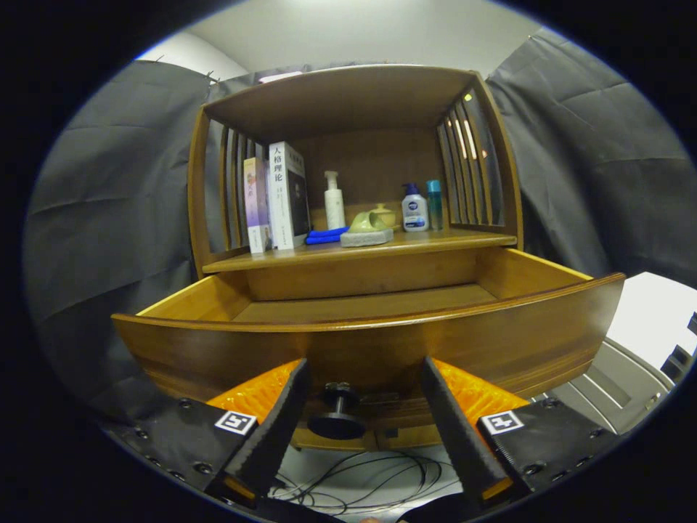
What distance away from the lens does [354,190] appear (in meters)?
0.648

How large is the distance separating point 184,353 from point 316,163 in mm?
650

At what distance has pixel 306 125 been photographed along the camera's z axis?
53.6 cm

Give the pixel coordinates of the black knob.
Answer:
(337, 412)

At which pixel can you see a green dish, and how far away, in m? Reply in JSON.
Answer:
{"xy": [369, 221], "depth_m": 0.370}

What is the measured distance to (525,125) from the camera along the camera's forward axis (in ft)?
2.707

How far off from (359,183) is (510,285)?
0.502 metres

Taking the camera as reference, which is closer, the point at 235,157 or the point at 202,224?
the point at 202,224

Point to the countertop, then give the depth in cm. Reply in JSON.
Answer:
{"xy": [452, 240], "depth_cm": 34.0}

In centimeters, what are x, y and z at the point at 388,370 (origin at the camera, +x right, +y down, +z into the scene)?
(2.4, 7.7, 13.1)

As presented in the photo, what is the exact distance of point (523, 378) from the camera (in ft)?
0.414

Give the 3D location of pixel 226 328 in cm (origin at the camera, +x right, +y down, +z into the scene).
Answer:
(-8.2, 4.9, 13.7)

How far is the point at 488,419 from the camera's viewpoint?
0.181ft

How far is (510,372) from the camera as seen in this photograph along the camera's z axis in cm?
12.6

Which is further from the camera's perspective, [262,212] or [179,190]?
[179,190]

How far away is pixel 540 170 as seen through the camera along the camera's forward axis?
0.773 m

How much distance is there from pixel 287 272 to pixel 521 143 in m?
1.325

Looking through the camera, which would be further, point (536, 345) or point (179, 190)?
point (179, 190)

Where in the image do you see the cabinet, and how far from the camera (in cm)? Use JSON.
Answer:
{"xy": [351, 94], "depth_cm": 39.2}

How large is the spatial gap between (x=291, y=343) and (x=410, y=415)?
0.111 meters

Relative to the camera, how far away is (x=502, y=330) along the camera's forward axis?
120 mm
